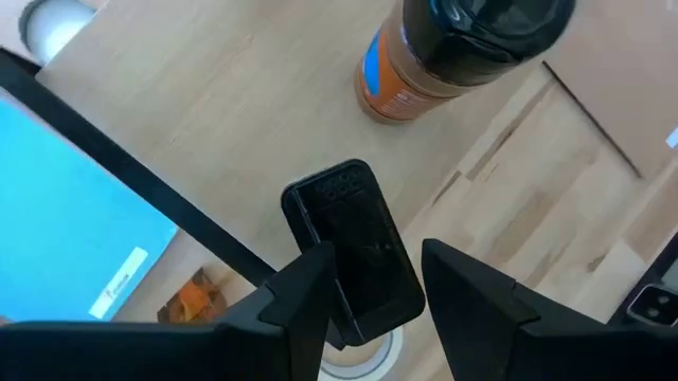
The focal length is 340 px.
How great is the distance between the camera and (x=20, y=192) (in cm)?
29.2

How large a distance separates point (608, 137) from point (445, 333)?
404 mm

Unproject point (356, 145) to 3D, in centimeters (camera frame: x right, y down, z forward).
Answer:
(0.8, -2.6, 18.8)

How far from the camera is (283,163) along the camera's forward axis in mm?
184

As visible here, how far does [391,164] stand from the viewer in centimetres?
19.0

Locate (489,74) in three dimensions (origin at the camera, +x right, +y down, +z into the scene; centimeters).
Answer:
(4.3, -3.4, 9.9)

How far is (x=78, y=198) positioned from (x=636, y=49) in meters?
0.579

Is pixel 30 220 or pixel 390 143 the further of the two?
pixel 30 220

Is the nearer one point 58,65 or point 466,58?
point 466,58

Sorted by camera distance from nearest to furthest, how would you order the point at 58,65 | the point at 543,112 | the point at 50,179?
1. the point at 58,65
2. the point at 50,179
3. the point at 543,112

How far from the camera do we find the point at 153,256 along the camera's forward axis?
30.8 cm

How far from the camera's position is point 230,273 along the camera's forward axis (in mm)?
327

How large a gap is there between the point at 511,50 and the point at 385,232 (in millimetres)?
64

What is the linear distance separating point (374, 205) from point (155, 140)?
0.126 m

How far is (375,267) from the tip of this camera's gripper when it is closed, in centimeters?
0.6

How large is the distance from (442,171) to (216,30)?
14.2 cm

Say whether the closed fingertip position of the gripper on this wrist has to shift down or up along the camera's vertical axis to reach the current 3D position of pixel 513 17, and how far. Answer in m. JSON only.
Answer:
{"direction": "up", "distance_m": 0.065}

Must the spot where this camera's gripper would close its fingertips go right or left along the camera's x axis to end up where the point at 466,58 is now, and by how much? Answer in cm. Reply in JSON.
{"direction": "right", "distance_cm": 2.4}

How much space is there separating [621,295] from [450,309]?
0.432 metres

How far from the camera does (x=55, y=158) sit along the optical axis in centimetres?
29.3

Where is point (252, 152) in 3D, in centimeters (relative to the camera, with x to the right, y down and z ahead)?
(-4.7, -2.2, 18.1)

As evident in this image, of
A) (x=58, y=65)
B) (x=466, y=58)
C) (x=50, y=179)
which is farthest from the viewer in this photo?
(x=50, y=179)

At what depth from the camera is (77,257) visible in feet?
0.986

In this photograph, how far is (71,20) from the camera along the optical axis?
10.67 inches

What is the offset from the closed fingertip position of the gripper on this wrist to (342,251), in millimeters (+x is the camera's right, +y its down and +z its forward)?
(-10, 0, 3)

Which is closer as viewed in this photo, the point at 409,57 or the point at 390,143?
the point at 409,57

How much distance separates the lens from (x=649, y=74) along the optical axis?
1.227ft
